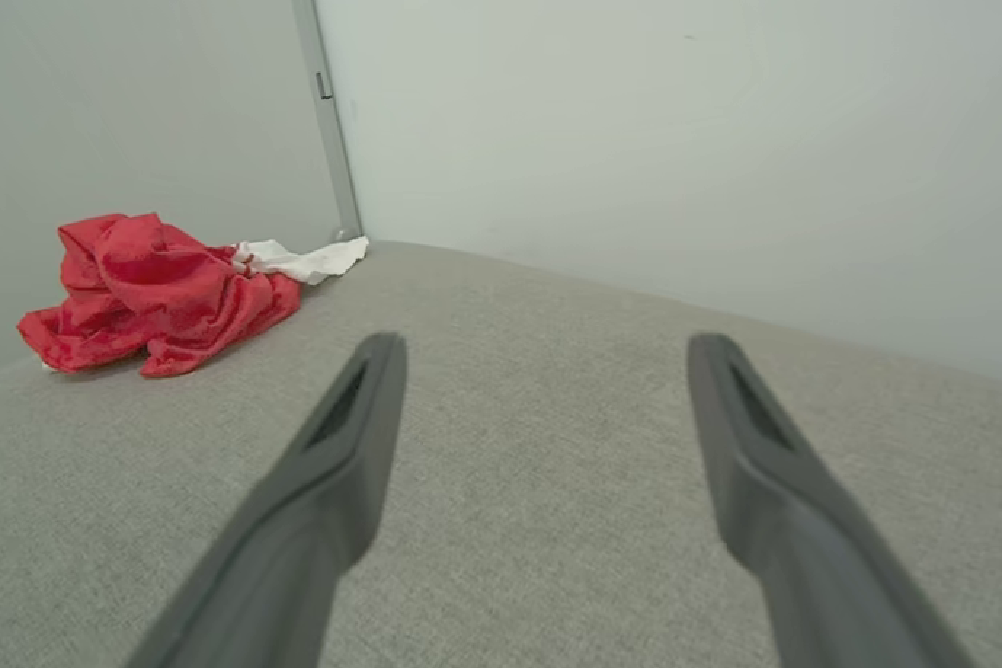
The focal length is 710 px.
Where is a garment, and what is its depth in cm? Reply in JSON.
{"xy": [163, 297], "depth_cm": 42.7}
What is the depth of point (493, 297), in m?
0.526
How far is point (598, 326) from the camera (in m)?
0.467
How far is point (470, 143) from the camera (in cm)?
86.0
